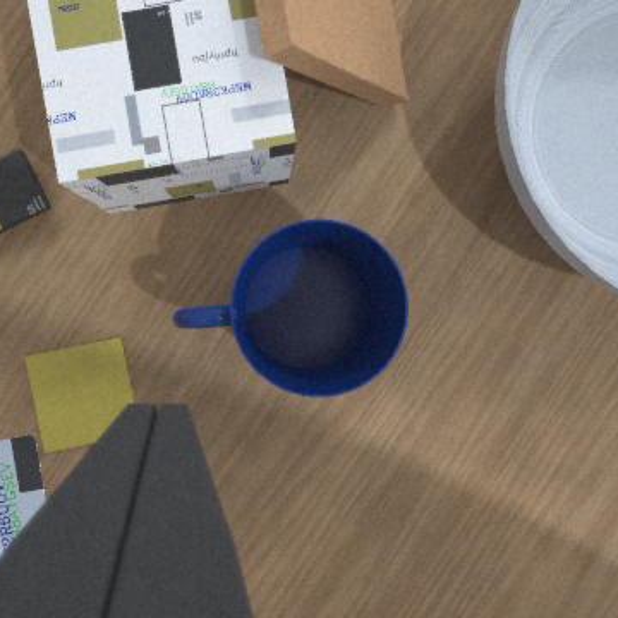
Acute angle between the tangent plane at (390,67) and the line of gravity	34°
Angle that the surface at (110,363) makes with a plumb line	90°
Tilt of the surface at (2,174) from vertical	90°
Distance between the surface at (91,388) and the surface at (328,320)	14 cm
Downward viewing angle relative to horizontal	86°
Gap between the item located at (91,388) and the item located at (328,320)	5 cm
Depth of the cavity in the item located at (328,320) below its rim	8 cm
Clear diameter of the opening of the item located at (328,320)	7 cm
